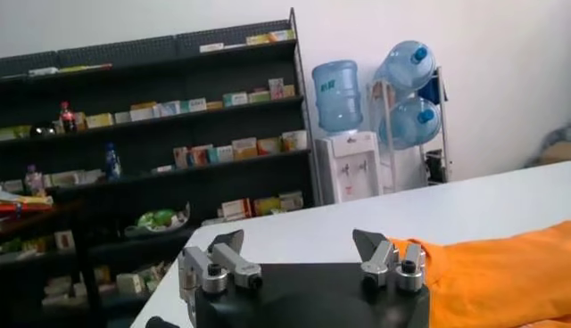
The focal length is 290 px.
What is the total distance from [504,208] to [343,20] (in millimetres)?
1741

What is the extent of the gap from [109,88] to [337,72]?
4.607 ft

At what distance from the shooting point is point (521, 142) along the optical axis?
2.158 meters

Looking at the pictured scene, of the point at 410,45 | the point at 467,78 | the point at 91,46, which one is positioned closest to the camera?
the point at 410,45

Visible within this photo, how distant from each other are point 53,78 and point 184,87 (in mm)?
671

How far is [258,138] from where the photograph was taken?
1925 mm

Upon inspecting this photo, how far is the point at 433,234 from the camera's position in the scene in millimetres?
475

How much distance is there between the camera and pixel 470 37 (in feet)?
6.601

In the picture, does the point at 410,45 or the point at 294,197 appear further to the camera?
the point at 294,197

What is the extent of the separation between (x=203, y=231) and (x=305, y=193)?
4.433 feet

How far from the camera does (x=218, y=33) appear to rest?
1825 millimetres

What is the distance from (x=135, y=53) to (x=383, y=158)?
1713 mm

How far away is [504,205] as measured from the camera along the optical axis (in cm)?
54.6

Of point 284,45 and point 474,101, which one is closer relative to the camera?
point 284,45

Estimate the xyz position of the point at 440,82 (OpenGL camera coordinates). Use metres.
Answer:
(0.869, 0.481, -1.662)

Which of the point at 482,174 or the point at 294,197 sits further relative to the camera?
the point at 482,174

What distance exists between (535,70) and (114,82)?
2.870m

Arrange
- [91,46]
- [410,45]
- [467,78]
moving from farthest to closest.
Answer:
[467,78] → [91,46] → [410,45]

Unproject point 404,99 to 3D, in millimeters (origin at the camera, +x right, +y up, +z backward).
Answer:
(704, 406, -1766)

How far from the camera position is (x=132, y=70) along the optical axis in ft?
5.392

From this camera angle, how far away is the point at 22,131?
1719 mm

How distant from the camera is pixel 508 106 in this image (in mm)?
2111

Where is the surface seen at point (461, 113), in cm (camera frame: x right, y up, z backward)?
(124.7, 38.0, -208.9)
